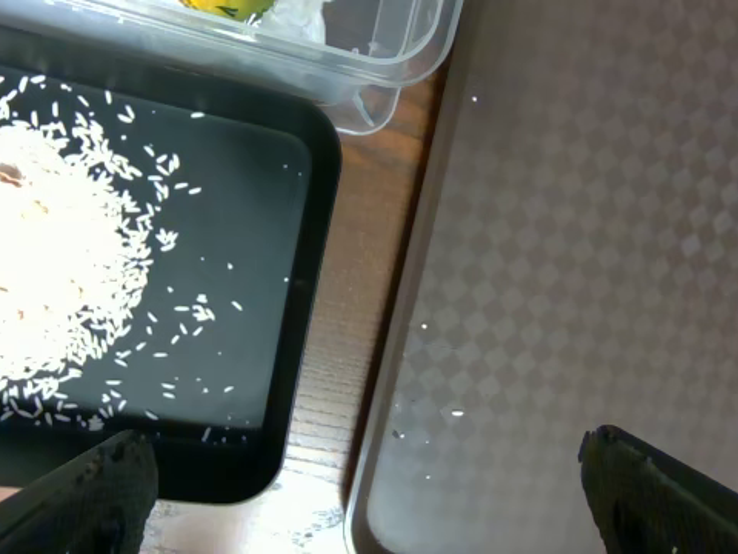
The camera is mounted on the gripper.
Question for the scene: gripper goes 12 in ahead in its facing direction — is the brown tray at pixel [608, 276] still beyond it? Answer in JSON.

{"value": false}

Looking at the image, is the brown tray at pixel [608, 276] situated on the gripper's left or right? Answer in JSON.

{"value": "right"}

